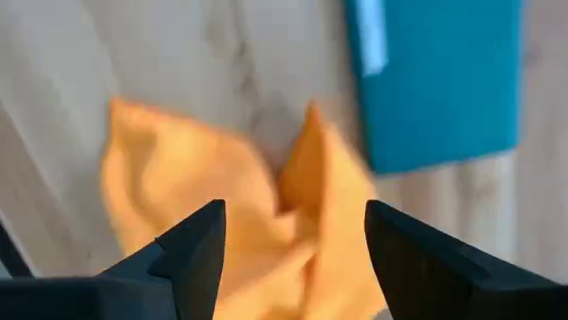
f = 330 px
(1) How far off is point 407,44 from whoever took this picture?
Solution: Roughly 8.1 in.
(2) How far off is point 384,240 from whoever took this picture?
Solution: Roughly 3.6 in.
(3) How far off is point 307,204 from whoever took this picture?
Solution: Roughly 8.1 in.
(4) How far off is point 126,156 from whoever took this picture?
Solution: Roughly 8.9 in.
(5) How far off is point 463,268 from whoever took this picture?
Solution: Roughly 2.5 in.
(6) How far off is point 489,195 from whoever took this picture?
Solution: Roughly 10.0 in.
